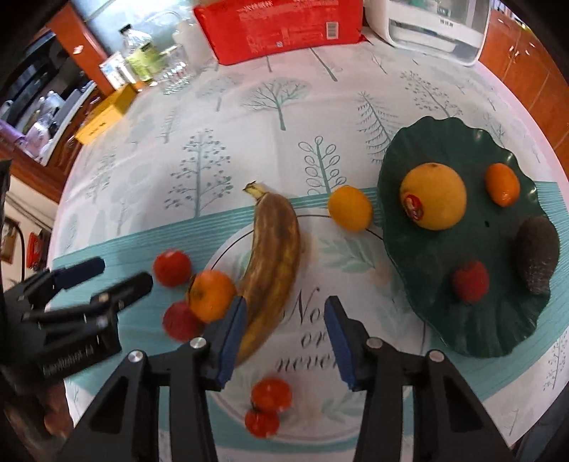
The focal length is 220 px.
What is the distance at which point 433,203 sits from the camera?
0.120 metres

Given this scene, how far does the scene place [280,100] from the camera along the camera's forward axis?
234mm

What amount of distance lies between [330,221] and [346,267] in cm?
4.1

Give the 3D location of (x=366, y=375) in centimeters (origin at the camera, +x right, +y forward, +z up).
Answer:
(2.9, 6.4, -4.7)

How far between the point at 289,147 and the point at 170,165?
15.1cm

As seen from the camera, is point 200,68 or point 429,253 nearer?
point 429,253

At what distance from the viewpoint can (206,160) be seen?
22.3cm

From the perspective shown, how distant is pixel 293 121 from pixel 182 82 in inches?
11.25

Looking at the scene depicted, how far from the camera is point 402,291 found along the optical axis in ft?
0.499

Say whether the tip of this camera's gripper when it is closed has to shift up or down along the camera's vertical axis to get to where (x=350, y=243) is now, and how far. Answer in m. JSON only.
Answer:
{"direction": "up", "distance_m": 0.037}

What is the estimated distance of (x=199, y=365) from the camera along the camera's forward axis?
6.7cm

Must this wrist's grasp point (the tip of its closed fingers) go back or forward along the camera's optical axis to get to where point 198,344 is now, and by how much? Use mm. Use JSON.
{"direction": "back", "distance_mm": 55}

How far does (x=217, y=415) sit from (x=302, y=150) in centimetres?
26.9

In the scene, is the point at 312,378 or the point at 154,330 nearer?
the point at 312,378

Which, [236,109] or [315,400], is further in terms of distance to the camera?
[236,109]

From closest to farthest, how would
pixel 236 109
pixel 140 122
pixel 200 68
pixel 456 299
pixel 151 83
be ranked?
pixel 456 299 → pixel 236 109 → pixel 140 122 → pixel 200 68 → pixel 151 83

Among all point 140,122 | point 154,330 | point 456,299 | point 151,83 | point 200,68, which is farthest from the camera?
point 151,83

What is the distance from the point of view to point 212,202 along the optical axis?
204 mm

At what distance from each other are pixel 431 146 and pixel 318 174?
0.400 feet

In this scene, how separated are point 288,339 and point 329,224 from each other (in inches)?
3.85

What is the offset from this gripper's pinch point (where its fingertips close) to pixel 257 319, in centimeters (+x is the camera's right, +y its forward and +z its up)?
(-1.9, 0.5, -1.2)

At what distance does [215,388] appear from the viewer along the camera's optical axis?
6.3 cm

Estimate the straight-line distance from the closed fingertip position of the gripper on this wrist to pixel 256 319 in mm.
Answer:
24

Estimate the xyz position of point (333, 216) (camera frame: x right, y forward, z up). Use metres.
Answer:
(0.037, 0.163, 0.022)

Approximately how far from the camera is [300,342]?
0.155m

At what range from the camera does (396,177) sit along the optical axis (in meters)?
0.155

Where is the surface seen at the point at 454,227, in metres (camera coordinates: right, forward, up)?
(0.148, 0.148, 0.015)
